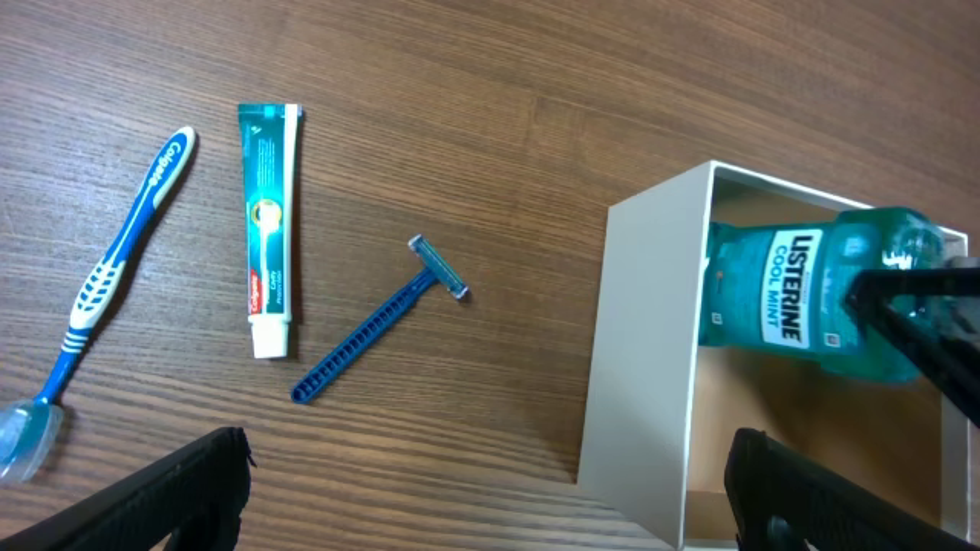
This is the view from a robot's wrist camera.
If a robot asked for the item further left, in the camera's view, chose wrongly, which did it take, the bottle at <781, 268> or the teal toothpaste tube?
The bottle.

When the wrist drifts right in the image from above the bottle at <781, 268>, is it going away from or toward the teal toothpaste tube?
Away from.

